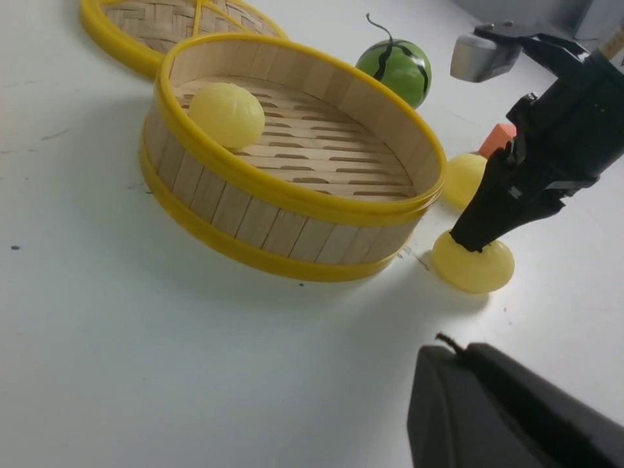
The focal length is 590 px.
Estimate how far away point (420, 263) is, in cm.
44.9
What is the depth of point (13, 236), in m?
0.339
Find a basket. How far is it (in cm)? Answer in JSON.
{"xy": [305, 203], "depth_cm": 34.6}
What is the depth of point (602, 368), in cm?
42.6
